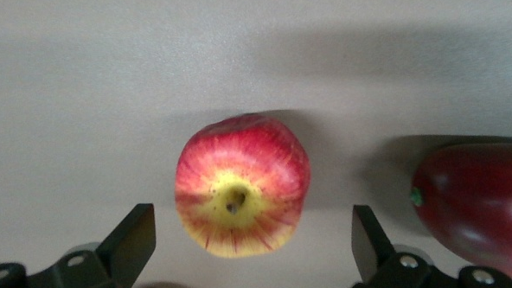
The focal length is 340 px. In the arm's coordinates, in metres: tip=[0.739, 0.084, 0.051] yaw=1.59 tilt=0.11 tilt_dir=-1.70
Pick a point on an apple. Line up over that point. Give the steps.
Apple: pixel (240, 183)
Where the gripper would land: (253, 222)
Error right in the picture: about -0.004 m
Error up in the picture: about 0.023 m
Picture right, in the arm's axes = (cos(yaw), sin(yaw)) = (cos(1.59), sin(1.59)) = (-0.019, 1.000)
Picture up, in the arm's axes = (-sin(yaw), cos(yaw)) = (-1.000, -0.019)
Move = error right * picture right + error up * picture up = -0.004 * (-0.019, 1.000) + 0.023 * (-1.000, -0.019) = (-0.023, -0.004) m
Goal = tip + move = (0.739, 0.084) + (-0.023, -0.004) = (0.716, 0.080) m
Distance to move = sqrt((-0.023)^2 + (-0.004)^2) = 0.023 m
Lined up before moving (within 0.02 m)? 0.023 >= 0.02, so no
